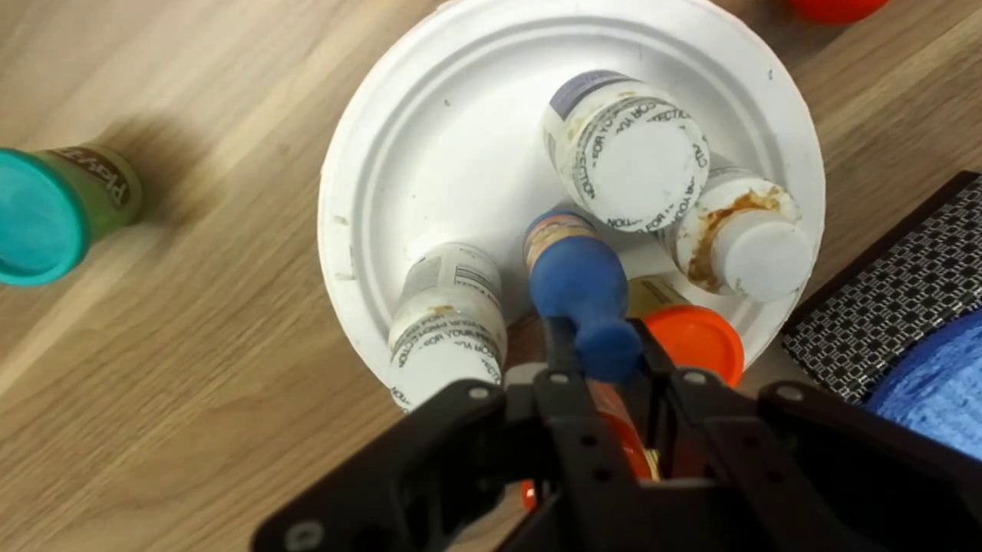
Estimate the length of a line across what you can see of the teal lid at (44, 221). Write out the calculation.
True size ≈ 4.5 cm
Edge pixels: (44, 164), (44, 283)
Apparent size = 283 - 164 = 119 px
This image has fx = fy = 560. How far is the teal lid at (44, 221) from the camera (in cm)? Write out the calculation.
Distance from the camera = focal length × true size / apparent size = 560 × 4.5 / 119 = 21.2 cm
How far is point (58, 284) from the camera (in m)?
0.270
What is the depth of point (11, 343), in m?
0.281
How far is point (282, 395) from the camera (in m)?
0.296
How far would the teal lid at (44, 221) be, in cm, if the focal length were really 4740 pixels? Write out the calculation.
Distance from the camera = focal length × true size / apparent size = 4740 × 4.5 / 119 = 179.2 cm
